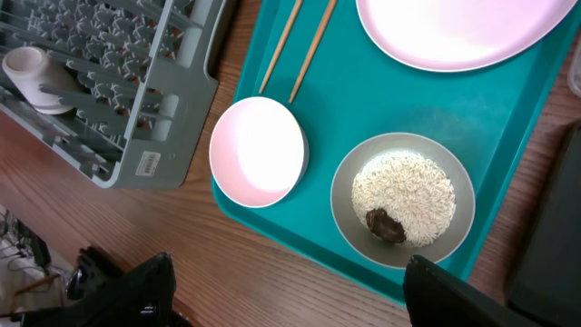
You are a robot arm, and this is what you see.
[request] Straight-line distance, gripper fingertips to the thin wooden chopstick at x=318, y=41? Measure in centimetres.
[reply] 29.9 cm
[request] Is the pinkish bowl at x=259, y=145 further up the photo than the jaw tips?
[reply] Yes
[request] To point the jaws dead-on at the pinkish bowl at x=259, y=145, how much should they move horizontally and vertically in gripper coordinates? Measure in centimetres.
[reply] 3.7 cm to the left, 6.0 cm down
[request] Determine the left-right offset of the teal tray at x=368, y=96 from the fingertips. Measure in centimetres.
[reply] 8.4 cm to the right
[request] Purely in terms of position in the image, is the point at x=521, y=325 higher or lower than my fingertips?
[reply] Lower
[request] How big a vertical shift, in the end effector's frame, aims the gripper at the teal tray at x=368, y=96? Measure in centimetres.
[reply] 0.5 cm up
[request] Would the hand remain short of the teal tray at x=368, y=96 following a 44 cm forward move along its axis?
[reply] No
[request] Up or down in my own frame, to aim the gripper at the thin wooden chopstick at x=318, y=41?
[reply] Up
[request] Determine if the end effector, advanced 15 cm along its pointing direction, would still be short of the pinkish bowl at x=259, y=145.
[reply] Yes
